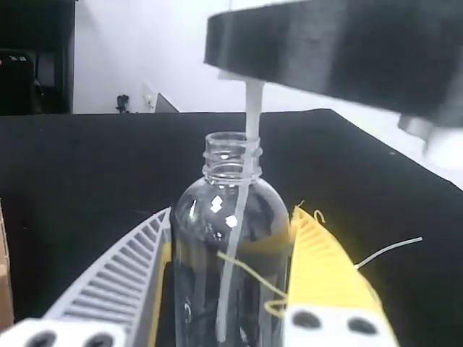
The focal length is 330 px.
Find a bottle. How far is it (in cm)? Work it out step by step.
Position in the image: (203, 220)
Edges: (174, 239), (289, 239)
Size in pixels = 289 − 174 = 115 px
Physical size ≈ 4.2 cm
Depth = focal length × physical size ÷ size in pixels = 330 × 4.2 ÷ 115 = 12.1 cm
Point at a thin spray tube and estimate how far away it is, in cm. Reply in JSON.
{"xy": [226, 281], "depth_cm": 11.7}
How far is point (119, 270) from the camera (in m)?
0.097
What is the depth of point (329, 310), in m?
0.078
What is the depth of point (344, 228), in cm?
42.9
